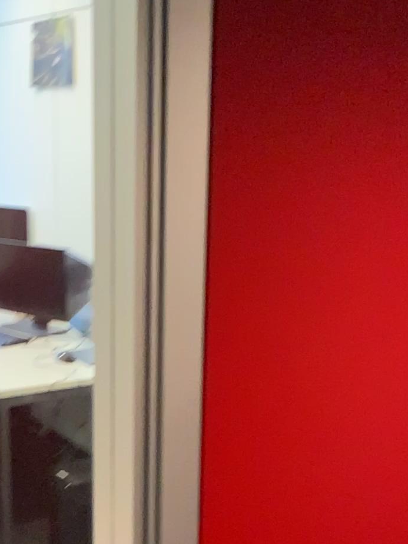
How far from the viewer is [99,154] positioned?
3.08 feet

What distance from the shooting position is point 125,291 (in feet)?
3.01

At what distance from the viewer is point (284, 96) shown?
0.97 metres

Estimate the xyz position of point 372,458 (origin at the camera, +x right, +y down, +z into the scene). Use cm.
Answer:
(21, 23, 113)

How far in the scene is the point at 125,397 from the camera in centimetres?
92

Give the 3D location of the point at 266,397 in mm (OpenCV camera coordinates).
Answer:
(68, 135, 1008)

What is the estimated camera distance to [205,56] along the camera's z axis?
35.9 inches

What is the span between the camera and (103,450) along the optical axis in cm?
94

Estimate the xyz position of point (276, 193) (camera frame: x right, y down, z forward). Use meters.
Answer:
(0.07, -0.08, 0.97)

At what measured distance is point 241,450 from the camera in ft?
3.29

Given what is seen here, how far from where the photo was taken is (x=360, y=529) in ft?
3.72

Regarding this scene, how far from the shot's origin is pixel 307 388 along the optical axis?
1044 mm
